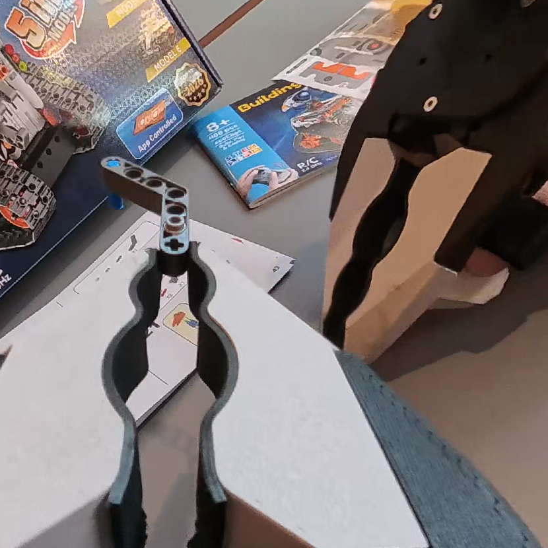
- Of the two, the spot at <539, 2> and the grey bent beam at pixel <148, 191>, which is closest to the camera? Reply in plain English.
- The closer one is the grey bent beam at pixel <148, 191>.
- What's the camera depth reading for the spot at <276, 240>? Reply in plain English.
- About 32.3 cm.
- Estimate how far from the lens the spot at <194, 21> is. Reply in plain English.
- Its depth is about 58.0 cm.
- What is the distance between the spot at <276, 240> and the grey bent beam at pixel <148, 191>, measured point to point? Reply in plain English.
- My estimate is 17.7 cm.
